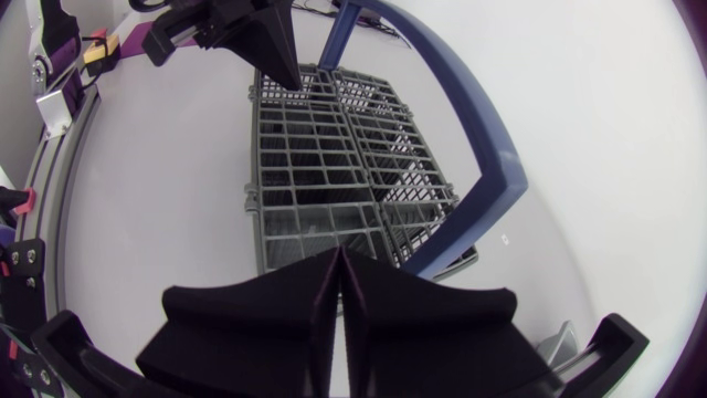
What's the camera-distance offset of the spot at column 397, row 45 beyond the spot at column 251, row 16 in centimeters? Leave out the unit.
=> 63
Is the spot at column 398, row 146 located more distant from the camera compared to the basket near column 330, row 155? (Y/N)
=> Y
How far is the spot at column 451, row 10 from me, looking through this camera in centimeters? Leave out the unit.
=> 61
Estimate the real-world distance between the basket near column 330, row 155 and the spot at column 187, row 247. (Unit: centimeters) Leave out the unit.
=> 17
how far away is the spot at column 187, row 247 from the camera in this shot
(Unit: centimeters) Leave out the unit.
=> 21
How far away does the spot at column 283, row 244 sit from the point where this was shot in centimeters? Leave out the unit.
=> 12
